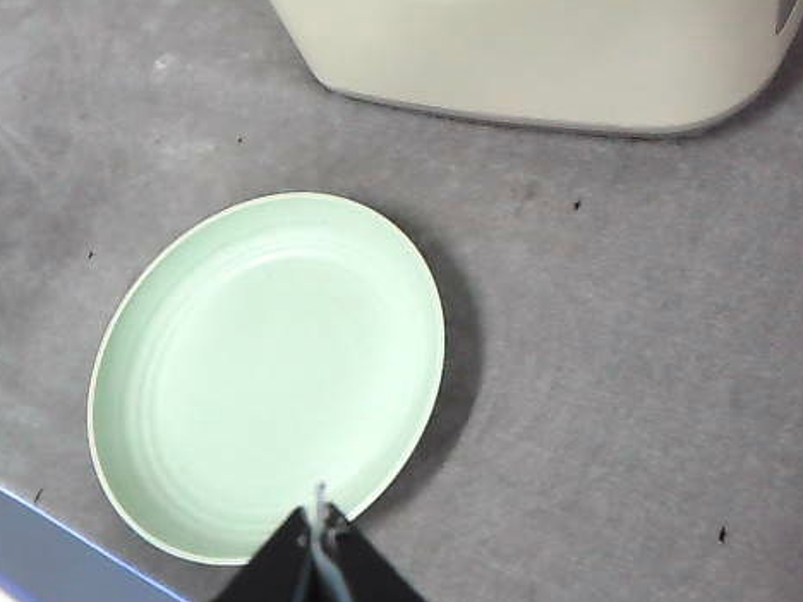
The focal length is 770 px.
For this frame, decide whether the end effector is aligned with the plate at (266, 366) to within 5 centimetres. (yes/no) no
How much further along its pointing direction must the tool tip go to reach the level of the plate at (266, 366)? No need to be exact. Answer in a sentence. For the fingertips to be even with the plate at (266, 366), the arm must advance 27 centimetres.
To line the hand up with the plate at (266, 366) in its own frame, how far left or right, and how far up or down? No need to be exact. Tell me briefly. Go 3 centimetres to the left and 7 centimetres down.
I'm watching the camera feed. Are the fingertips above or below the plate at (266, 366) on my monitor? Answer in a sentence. The fingertips appear below the plate at (266, 366) in the photo.
